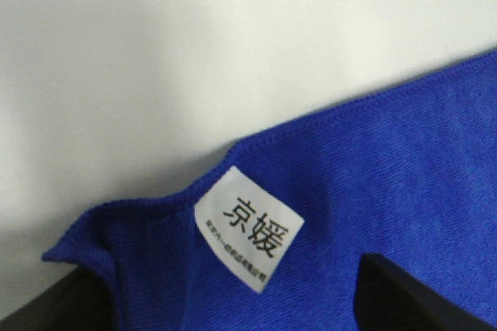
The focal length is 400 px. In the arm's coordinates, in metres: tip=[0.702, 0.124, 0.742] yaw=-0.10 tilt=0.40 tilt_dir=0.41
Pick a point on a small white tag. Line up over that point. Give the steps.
Small white tag: pixel (246, 225)
Going straight down, the gripper lands at: (217, 266)
Offset right in the picture ≈ 0.009 m
Offset up in the picture ≈ 0.015 m
Picture right, in the arm's axes = (cos(yaw), sin(yaw)) = (cos(-0.10), sin(-0.10)) = (0.995, -0.100)
Picture up, in the arm's axes = (-sin(yaw), cos(yaw)) = (0.100, 0.995)
Move = offset right × picture right + offset up × picture up = 0.009 × (0.995, -0.100) + 0.015 × (0.100, 0.995) = (0.010, 0.014) m
Target = tip + move = (0.702, 0.124) + (0.010, 0.014) = (0.712, 0.138) m
Length of the move = √(0.010² + 0.014²) = 0.017 m
Lined up already (within 0.02 m)? 0.017 < 0.02, so yes
